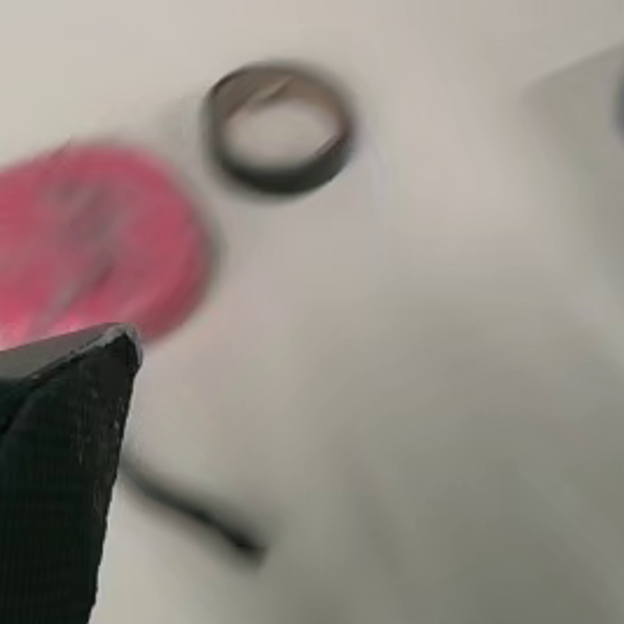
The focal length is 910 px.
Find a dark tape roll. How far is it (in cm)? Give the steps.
Position in the image: (267, 85)
Opposite edges: (206, 130), (354, 130)
Apparent size = 354 − 206 = 148 px
Actual size ≈ 4.2 cm
Distance from the camera = focal length × actual size / apparent size = 910 × 4.2 / 148 = 25.8 cm
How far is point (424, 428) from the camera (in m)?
0.224
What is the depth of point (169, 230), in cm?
22.5
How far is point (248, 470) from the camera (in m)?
0.214
